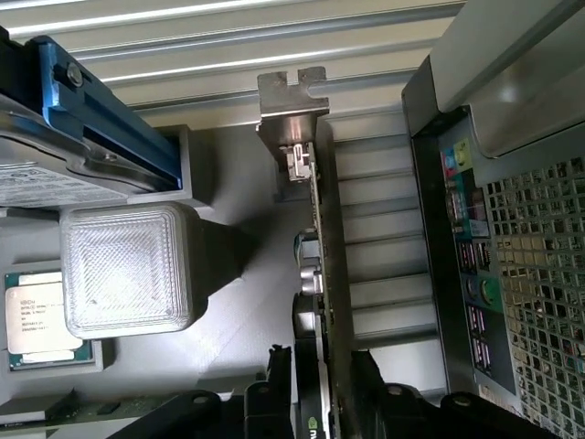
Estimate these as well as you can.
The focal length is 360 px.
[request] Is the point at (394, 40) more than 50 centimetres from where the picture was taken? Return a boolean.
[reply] false
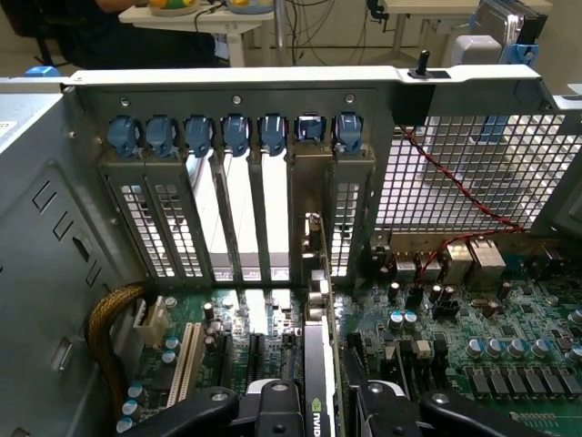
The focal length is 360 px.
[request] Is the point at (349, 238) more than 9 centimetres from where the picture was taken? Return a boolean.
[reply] true
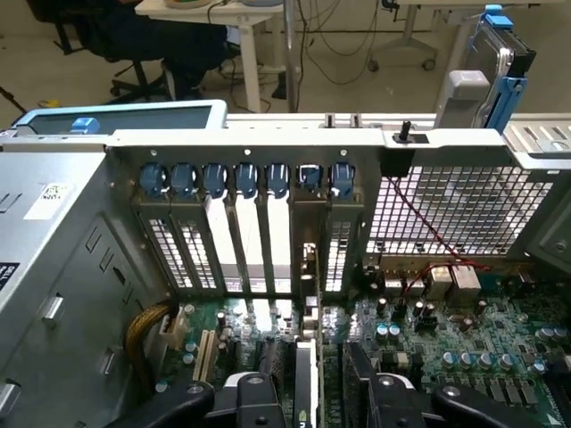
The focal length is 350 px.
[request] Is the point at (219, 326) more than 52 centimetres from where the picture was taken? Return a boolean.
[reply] false
